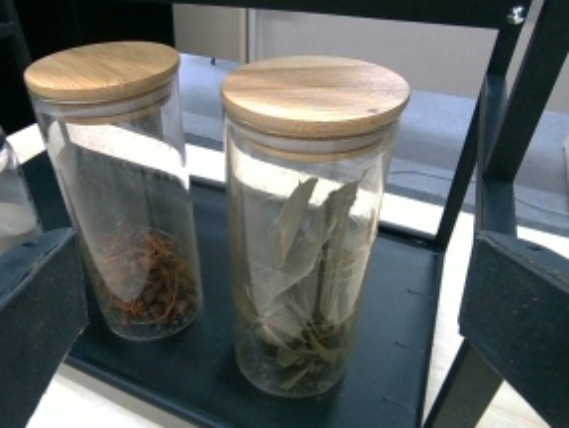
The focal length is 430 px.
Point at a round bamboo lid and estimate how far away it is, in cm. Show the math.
Pixel: (106, 72)
Endpoints: (27, 82), (177, 63)
Size in the image = √((177 − 27)² + (82 − 63)²) = 151 px
Physical size ≈ 6.1 cm
Depth = focal length × physical size ÷ size in the image = 430 × 6.1 ÷ 151 = 17.4 cm
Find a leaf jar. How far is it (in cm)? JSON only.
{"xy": [313, 106], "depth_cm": 13.9}
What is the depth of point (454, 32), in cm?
126.6
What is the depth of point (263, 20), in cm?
154.7
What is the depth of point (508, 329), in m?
0.080
